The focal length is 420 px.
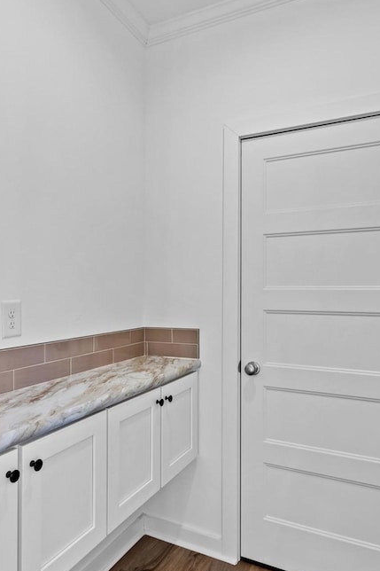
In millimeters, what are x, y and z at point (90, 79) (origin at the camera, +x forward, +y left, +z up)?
(1894, 457, 948)

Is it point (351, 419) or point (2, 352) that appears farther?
point (351, 419)

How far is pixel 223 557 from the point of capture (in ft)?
6.84

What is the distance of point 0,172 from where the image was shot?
1.44 meters

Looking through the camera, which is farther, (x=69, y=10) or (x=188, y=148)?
(x=188, y=148)

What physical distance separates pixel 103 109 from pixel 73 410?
4.62 ft

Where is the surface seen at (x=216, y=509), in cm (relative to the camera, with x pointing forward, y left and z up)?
(213, -12, -109)

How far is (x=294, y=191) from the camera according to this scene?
1.97 meters

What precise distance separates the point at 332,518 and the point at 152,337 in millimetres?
1156

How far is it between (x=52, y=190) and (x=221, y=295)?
0.94m

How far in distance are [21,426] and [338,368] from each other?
135cm

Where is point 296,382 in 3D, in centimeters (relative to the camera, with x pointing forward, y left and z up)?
(197, -48, -44)

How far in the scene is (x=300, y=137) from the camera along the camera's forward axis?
1.95 m

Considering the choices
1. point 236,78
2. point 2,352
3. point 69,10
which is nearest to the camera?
point 2,352

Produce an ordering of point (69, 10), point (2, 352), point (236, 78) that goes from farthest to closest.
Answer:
point (236, 78) → point (69, 10) → point (2, 352)

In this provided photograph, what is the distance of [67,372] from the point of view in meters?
1.74

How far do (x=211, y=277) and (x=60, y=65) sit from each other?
117 centimetres

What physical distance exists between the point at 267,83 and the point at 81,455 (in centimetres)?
180

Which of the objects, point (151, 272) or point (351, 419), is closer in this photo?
point (351, 419)

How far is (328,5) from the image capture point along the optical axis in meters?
1.90

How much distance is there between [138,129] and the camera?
7.46ft

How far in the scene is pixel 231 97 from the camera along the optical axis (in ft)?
6.91

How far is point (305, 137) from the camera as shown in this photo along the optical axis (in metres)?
1.94
